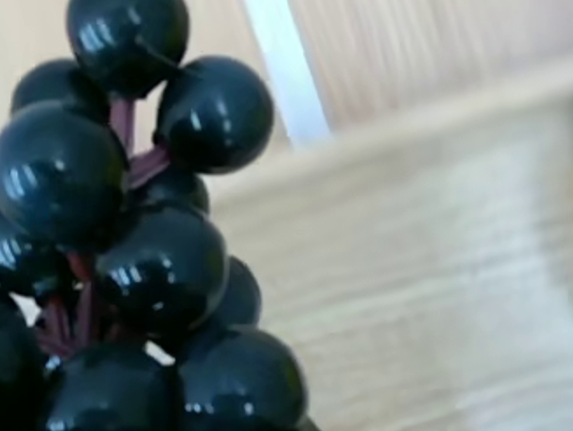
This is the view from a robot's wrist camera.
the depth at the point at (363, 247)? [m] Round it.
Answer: I'd say 0.19 m.
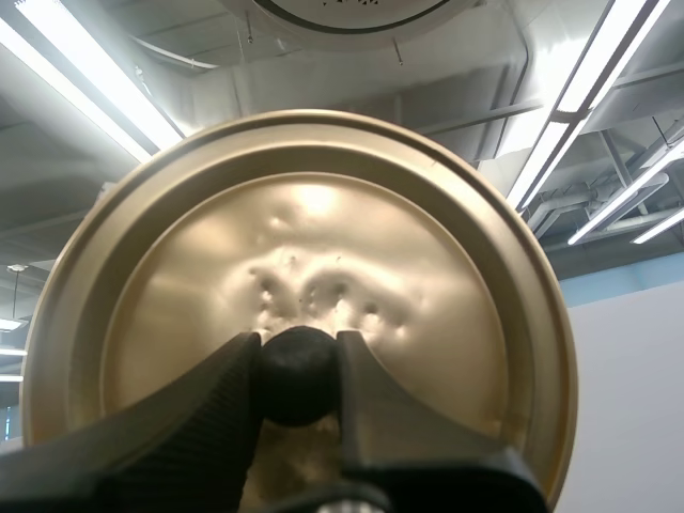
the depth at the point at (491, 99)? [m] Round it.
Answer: I'd say 2.05 m.
